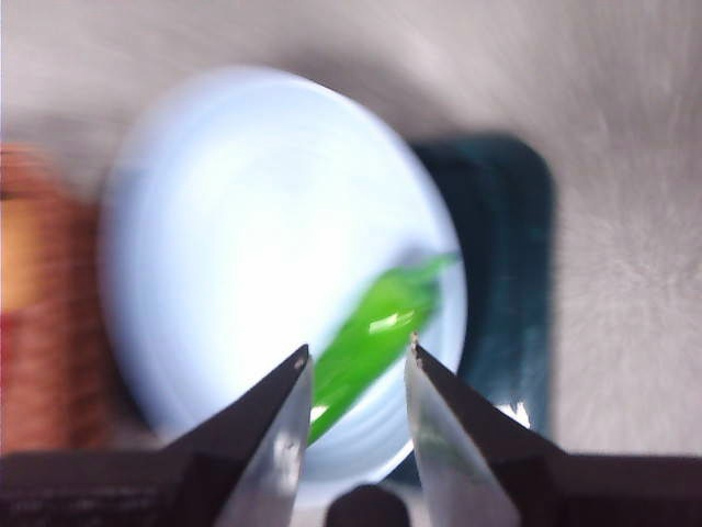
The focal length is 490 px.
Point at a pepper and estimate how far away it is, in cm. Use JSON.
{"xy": [378, 336], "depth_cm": 20.4}
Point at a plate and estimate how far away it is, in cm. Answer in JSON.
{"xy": [241, 240], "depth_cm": 27.0}
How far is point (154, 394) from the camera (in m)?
0.279
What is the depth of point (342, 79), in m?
0.241
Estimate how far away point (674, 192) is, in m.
0.181
